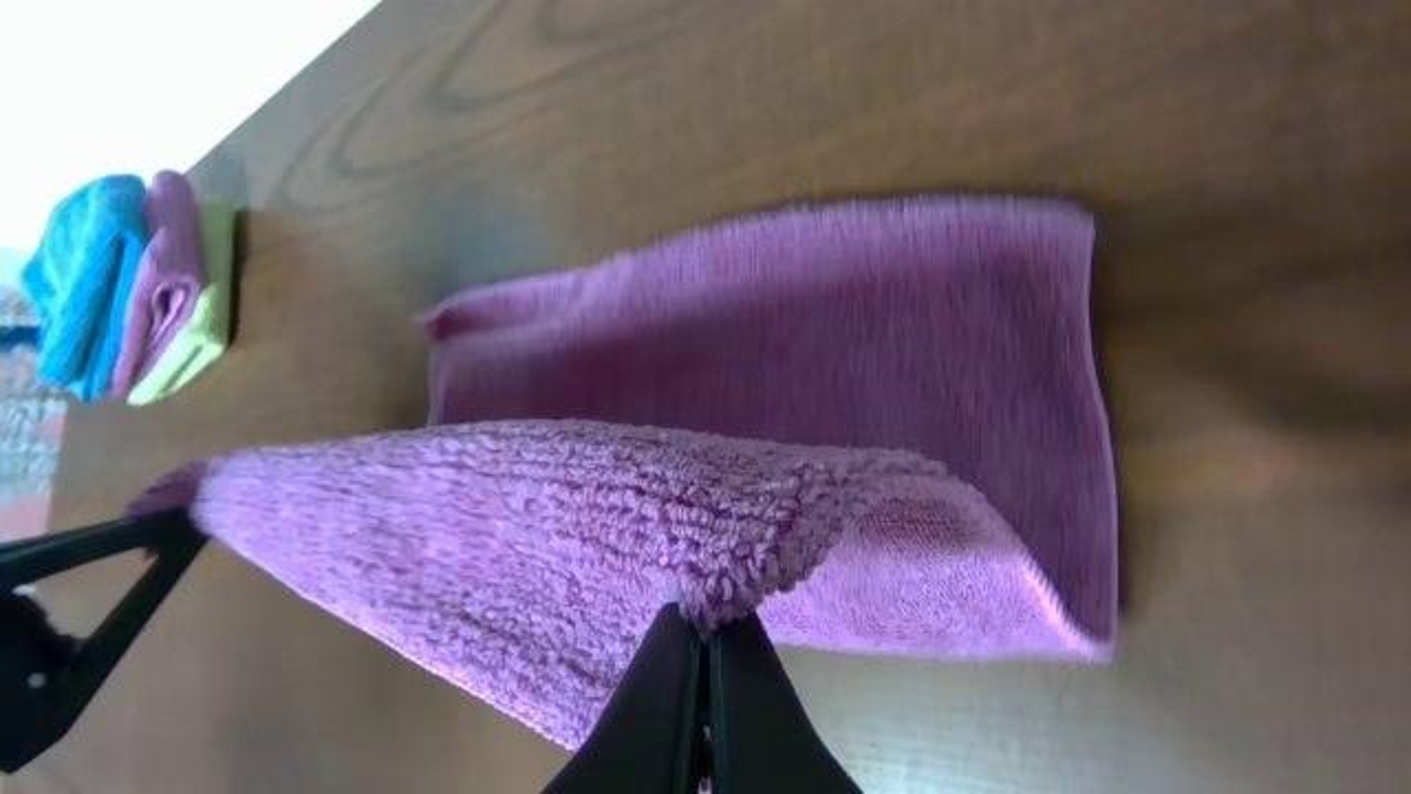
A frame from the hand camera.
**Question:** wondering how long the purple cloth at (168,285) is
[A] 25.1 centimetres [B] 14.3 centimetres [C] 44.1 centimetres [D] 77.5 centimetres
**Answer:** B

